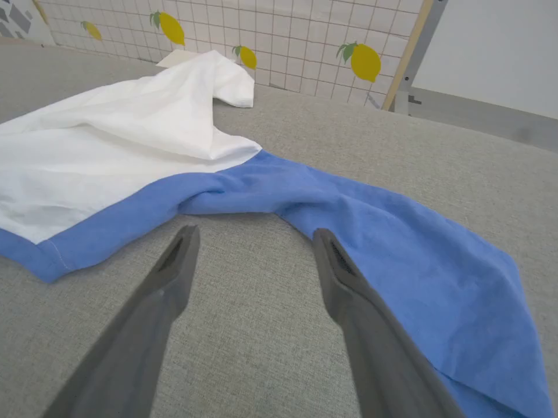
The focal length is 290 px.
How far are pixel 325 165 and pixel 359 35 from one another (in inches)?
24.16

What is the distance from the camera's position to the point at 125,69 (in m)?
0.390

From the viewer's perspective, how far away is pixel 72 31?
0.956 metres

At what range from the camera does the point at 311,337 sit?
190 millimetres

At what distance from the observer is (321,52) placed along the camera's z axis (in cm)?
79.1

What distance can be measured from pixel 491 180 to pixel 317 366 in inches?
10.01

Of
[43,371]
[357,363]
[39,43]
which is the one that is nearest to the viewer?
[357,363]

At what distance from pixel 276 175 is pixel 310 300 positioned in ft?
0.341

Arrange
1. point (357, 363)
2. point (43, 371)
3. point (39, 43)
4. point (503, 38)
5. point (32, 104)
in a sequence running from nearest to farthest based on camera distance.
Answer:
1. point (357, 363)
2. point (43, 371)
3. point (32, 104)
4. point (503, 38)
5. point (39, 43)

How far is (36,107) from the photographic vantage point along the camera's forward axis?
0.315 meters

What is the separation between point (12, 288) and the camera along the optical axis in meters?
0.188

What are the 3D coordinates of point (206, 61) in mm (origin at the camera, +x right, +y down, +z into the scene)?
(-86, -175, 331)

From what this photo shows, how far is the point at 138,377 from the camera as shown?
5.9 centimetres

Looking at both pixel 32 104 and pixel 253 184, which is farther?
pixel 32 104

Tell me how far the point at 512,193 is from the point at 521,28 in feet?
2.518

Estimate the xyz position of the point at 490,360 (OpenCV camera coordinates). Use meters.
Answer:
(0.122, 0.088, 0.177)

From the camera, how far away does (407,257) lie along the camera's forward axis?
0.222m

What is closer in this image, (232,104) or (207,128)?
(207,128)

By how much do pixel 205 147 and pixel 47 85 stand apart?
0.943 ft

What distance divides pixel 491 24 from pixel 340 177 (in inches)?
33.50

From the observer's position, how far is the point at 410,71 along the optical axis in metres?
0.906

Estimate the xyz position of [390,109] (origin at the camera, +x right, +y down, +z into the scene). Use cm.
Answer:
(32.8, -29.5, 88.9)
